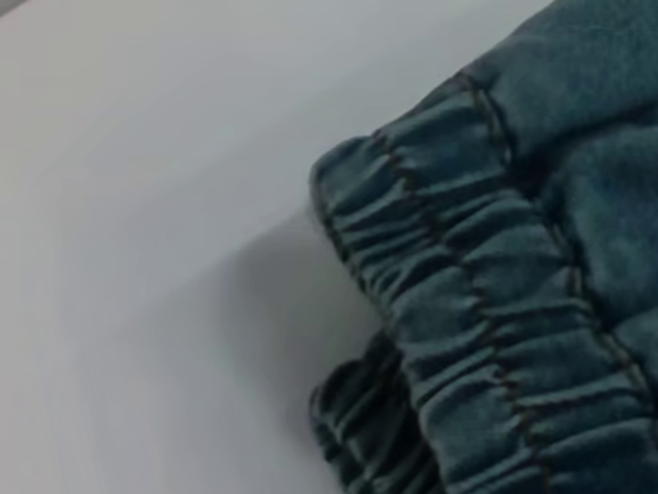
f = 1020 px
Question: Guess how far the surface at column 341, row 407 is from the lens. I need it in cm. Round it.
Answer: Roughly 23 cm from the viewpoint.

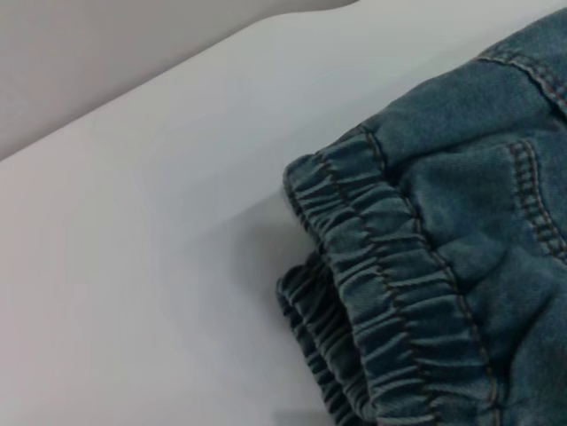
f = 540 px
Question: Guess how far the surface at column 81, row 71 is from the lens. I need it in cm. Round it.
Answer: Roughly 31 cm from the viewpoint.

